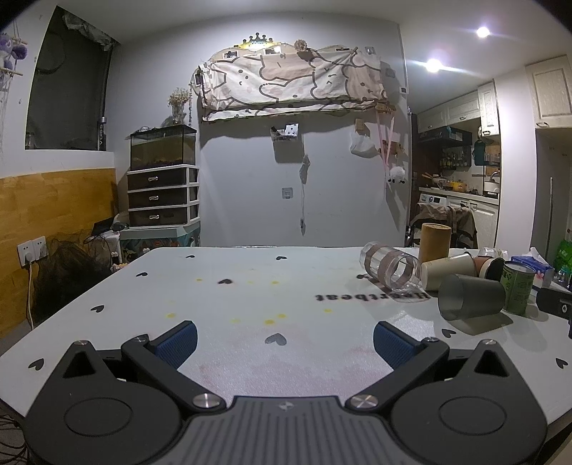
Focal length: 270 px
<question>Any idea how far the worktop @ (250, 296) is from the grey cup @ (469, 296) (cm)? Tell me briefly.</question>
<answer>roughly 36.9 cm</answer>
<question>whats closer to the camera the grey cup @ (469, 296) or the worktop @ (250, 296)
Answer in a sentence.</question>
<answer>The grey cup is in front.</answer>
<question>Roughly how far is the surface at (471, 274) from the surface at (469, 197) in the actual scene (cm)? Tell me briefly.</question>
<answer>About 228.0 cm, straight-line.</answer>
